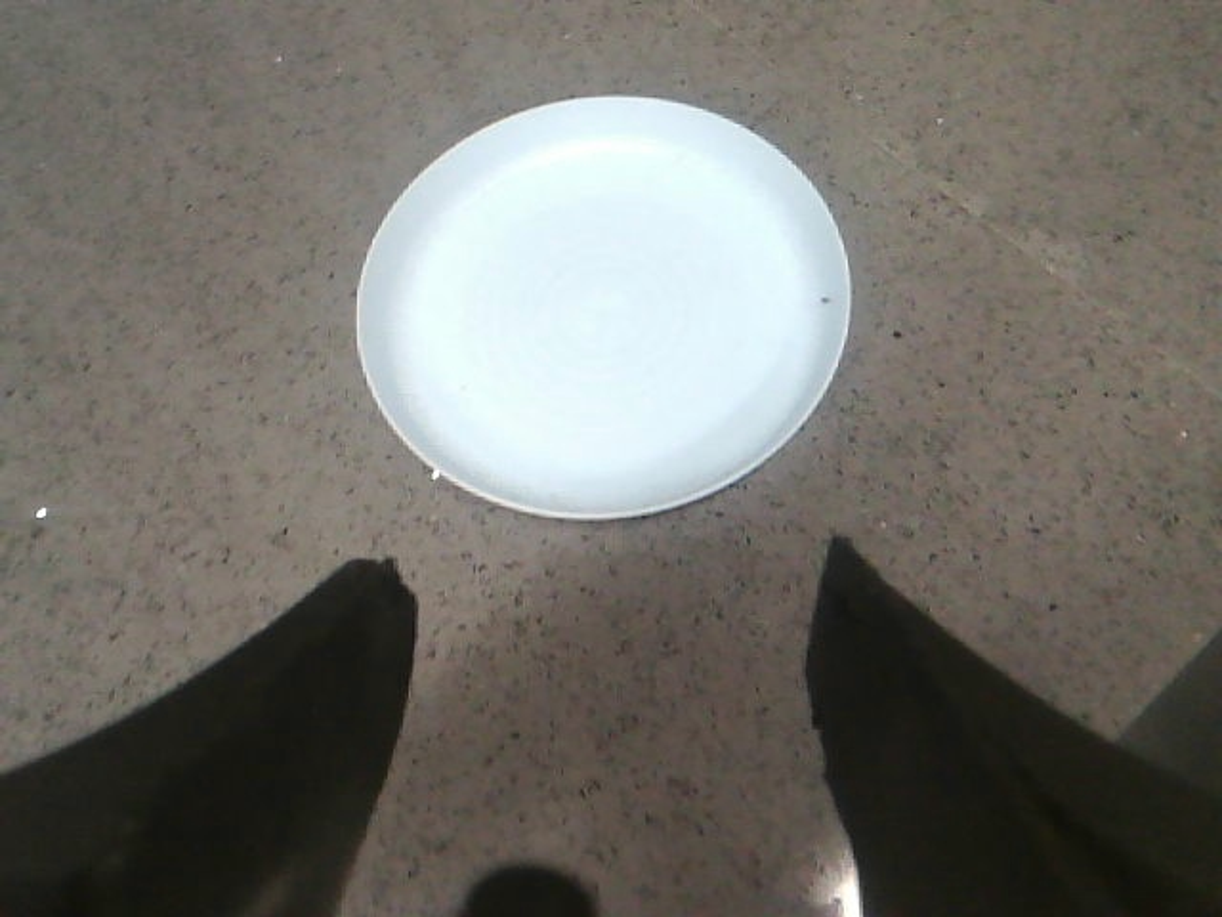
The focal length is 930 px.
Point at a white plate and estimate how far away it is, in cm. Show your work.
Position in the image: (604, 295)
Opposite edges: (358, 308), (848, 308)
Apparent size = 848 - 358 = 490 px
Physical size: about 18.2 cm
Distance = focal length * physical size / apparent size = 930 * 18.2 / 490 = 34.5 cm
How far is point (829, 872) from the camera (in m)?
0.279
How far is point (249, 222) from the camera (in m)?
0.398
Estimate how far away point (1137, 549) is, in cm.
31.2
